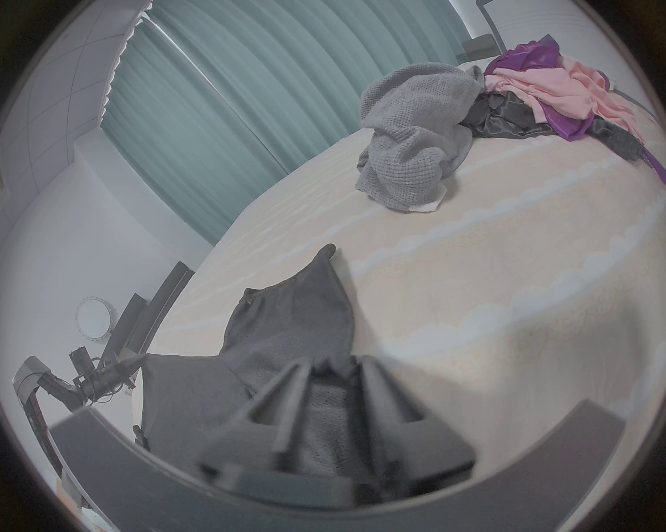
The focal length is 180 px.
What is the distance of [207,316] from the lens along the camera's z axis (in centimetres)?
29.5

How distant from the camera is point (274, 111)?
1.060m

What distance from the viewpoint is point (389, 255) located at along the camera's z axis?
0.142 metres

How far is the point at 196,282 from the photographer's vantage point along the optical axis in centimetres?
61.8

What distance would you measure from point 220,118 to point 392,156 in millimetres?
1804

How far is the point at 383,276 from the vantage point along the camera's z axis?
0.132 meters

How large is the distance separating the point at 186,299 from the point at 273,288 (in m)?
0.601

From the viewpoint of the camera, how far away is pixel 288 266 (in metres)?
0.226

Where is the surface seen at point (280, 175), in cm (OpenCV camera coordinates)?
(-45.5, -79.3, 143.7)

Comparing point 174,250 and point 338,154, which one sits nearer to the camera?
point 338,154

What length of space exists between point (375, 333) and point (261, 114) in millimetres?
1655

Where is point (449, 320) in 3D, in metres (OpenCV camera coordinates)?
(0.065, 0.030, 0.086)

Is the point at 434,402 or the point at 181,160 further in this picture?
the point at 181,160

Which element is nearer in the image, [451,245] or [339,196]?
[451,245]

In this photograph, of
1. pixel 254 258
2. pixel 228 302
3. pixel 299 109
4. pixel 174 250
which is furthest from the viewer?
pixel 174 250

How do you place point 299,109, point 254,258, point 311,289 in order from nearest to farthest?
point 311,289 → point 254,258 → point 299,109

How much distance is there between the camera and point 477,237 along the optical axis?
0.104 metres

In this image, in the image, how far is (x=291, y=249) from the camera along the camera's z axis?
0.253 metres

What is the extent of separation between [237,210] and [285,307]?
6.564 ft

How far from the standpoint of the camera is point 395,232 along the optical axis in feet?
0.509

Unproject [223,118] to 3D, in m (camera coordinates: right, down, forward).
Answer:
(-0.914, -1.237, 1.091)

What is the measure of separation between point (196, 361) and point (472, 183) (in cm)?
41.7

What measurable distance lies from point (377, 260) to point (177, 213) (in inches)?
108.30
